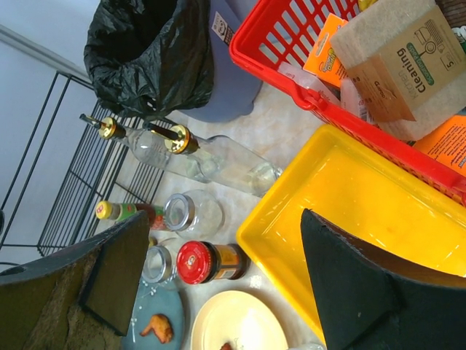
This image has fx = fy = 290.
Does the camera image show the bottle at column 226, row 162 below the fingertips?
No.

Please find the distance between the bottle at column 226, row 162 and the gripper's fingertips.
The bottle at column 226, row 162 is located 24.8 cm from the end effector's fingertips.

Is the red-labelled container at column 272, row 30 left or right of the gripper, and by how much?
The TCP must translate sideways to align with the red-labelled container at column 272, row 30, by 5.6 cm right.

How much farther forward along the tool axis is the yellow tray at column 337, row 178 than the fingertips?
In the gripper's forward direction, the gap from the tips to the yellow tray measures 22.7 cm.

